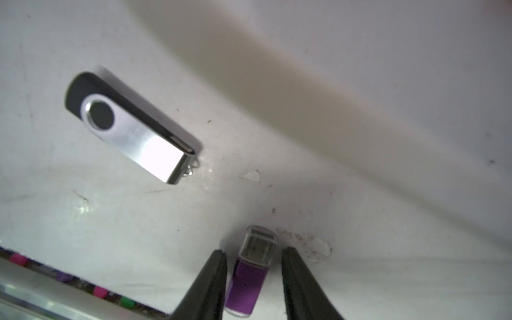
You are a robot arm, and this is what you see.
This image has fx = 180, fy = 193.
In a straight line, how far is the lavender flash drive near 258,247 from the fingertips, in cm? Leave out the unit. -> 0.9
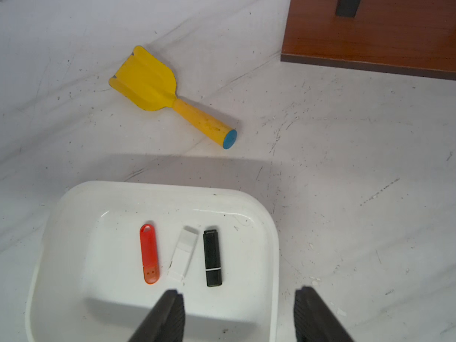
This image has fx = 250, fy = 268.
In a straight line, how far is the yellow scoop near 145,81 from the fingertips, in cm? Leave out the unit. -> 33.8
